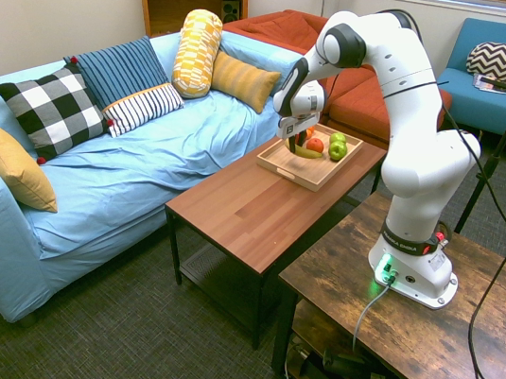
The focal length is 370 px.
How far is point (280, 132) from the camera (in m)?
1.382
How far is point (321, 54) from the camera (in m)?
1.037
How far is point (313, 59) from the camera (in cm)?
106.5
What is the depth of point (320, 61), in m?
1.050
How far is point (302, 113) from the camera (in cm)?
125.3
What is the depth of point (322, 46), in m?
1.023
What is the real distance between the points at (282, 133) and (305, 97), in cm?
19.4
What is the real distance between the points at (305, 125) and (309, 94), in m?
0.225
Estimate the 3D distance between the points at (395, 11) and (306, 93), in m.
0.403
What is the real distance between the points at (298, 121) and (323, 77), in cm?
33.1
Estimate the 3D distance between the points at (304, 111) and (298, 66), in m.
0.186
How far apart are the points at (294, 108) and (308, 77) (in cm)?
15.2
